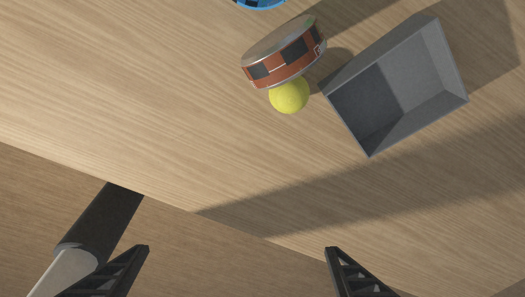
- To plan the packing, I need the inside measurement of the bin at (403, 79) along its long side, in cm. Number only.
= 12.1
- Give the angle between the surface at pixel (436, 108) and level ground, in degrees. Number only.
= 90
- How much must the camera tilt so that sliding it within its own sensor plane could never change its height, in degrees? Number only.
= 32
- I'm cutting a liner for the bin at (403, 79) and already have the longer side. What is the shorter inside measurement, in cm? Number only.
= 10.5
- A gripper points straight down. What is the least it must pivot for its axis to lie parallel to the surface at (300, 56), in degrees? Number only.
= 72
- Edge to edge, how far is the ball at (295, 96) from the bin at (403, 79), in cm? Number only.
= 1.3
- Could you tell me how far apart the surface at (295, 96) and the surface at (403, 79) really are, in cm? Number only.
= 14.6
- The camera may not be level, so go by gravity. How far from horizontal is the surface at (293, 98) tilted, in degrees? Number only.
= 7
